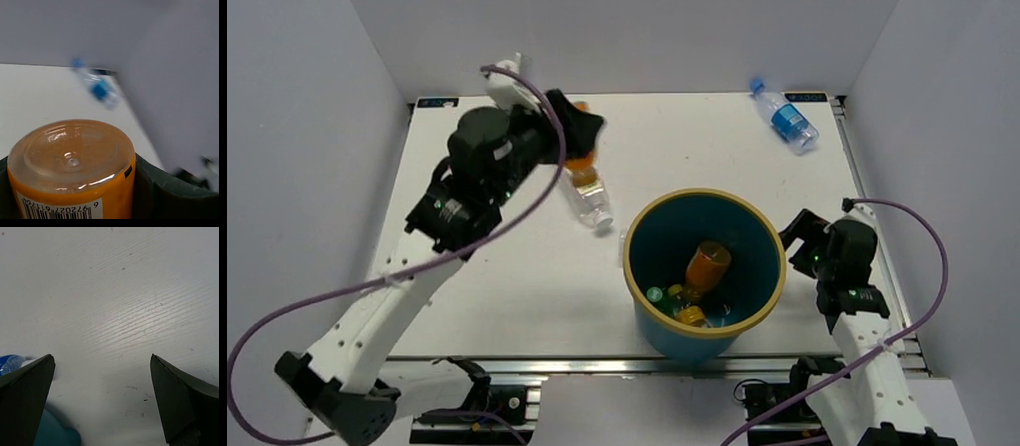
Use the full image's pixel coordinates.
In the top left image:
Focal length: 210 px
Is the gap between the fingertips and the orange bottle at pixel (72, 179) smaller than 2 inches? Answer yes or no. no
